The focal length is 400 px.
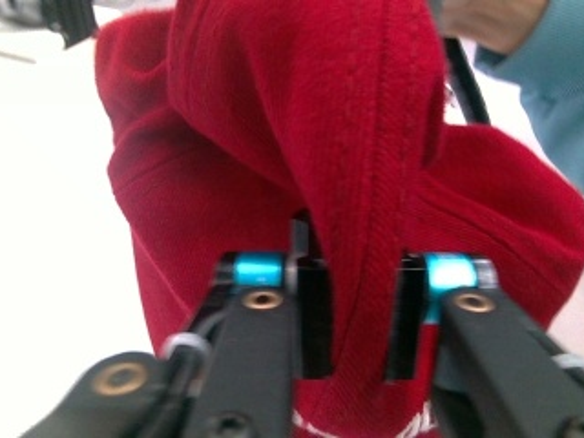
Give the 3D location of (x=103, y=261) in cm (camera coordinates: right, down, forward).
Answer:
(-14.3, 3.3, 30.5)

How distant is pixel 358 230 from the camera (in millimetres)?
77

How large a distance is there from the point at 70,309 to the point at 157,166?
205 mm

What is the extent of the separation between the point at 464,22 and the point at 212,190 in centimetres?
17.0

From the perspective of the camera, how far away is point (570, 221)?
0.110 meters

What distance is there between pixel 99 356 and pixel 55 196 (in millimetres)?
165

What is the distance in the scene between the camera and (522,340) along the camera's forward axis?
0.061 metres

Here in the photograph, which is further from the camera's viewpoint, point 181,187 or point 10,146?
point 10,146

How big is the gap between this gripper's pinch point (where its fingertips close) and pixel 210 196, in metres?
0.040

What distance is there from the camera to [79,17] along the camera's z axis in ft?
4.205

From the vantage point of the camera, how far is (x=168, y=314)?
0.153m

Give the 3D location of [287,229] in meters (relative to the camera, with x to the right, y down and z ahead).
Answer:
(-0.001, 0.003, 0.111)

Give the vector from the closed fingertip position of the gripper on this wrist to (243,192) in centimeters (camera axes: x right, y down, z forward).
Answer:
(-2.8, -1.5, 0.1)

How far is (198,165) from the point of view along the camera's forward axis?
11.7 centimetres

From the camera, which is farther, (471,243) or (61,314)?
(61,314)

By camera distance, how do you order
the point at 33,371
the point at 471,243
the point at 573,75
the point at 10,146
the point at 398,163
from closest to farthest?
1. the point at 398,163
2. the point at 471,243
3. the point at 573,75
4. the point at 33,371
5. the point at 10,146

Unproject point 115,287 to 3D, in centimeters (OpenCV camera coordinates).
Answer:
(-12.7, 4.9, 29.0)

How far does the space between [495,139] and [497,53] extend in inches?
5.27

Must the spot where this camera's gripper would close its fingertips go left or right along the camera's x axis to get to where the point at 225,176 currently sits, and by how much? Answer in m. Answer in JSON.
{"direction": "left", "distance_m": 0.033}

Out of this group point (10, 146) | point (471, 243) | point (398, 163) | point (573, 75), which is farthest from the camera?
point (10, 146)

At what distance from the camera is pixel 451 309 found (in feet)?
0.233

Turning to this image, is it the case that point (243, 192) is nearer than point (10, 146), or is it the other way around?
point (243, 192)

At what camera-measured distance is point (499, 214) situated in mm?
106

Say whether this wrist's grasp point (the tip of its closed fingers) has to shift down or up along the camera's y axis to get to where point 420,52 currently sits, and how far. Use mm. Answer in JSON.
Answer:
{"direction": "up", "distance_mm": 40}

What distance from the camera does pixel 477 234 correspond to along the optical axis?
103 mm

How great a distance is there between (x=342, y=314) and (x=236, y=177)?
5.3 cm

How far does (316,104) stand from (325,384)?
2.38 inches
